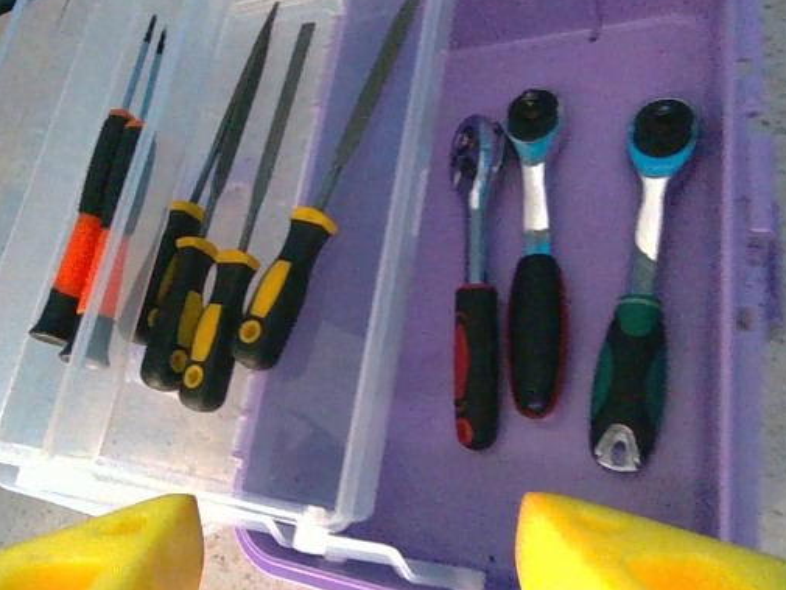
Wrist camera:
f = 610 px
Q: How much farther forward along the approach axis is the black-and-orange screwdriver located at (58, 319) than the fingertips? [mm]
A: Approximately 119 millimeters
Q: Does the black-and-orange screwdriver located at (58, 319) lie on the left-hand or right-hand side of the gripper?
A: Left
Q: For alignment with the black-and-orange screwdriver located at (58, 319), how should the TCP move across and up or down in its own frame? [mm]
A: 104 millimeters left; 29 millimeters down
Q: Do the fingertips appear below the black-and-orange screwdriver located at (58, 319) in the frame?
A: Yes
